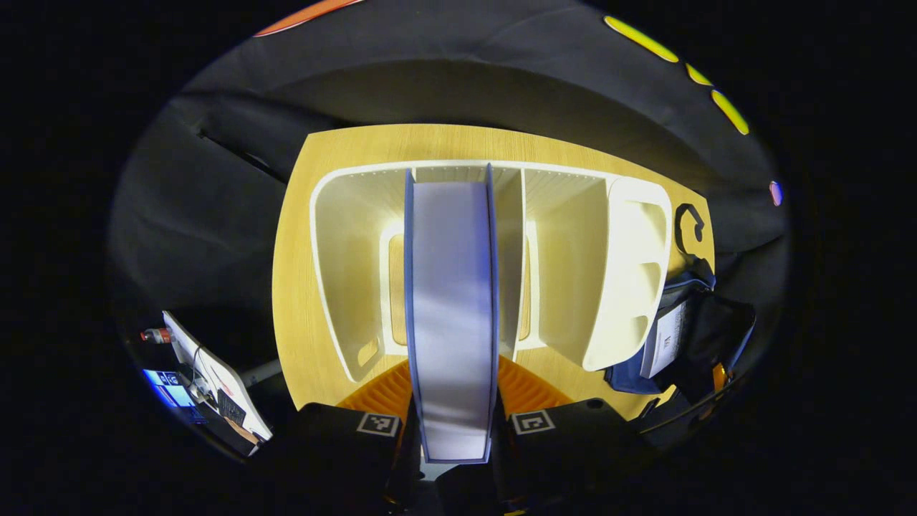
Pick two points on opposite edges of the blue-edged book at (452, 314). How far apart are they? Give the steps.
Real size ~ 4.3 cm
Edge pixels: (405, 316), (497, 313)
Apparent size = sqrt((497 - 405)**2 + (316 - 313)**2) = 92 px
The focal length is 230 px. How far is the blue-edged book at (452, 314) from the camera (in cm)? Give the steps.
Distance from the camera = focal length * real size / apparent size = 230 * 4.3 / 92 = 10.8 cm
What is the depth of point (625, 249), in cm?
15.9
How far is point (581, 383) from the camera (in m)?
0.31
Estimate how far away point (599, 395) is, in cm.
31.3
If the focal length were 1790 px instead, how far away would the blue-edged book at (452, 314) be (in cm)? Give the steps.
Distance from the camera = focal length * real size / apparent size = 1790 * 4.3 / 92 = 83.7 cm
